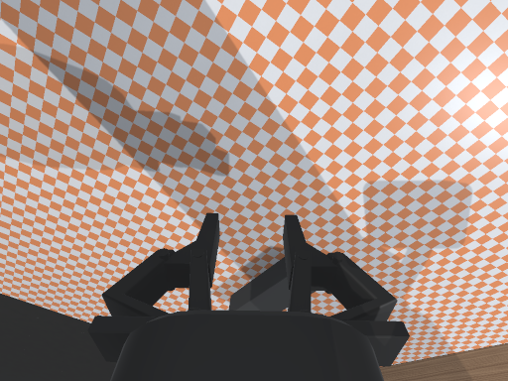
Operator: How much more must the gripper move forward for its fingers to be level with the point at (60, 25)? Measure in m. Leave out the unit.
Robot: 0.046
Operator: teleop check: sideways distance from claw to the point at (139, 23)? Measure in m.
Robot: 0.054 to the left
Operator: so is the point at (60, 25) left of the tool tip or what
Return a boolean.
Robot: true
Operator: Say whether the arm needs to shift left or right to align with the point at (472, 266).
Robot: right
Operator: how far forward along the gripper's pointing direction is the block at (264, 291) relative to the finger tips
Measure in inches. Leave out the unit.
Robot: 1.0
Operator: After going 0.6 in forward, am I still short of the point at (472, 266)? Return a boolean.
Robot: true
